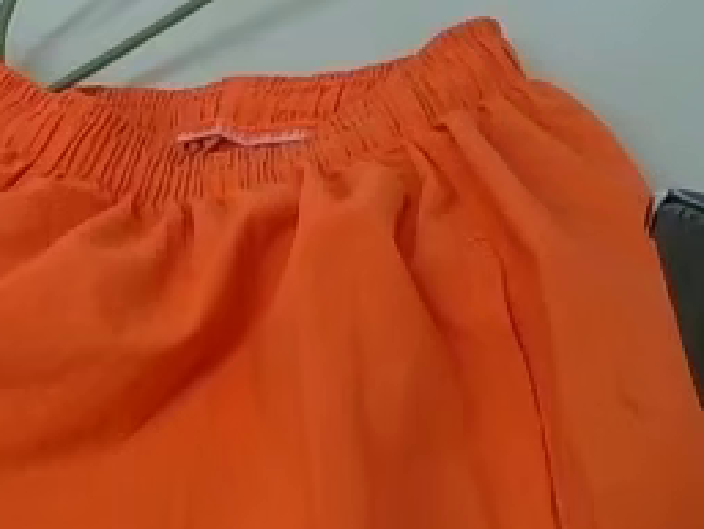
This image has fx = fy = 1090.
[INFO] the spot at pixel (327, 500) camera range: 253 millimetres
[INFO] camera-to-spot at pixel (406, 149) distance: 310 millimetres
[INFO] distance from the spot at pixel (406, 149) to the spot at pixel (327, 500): 105 millimetres
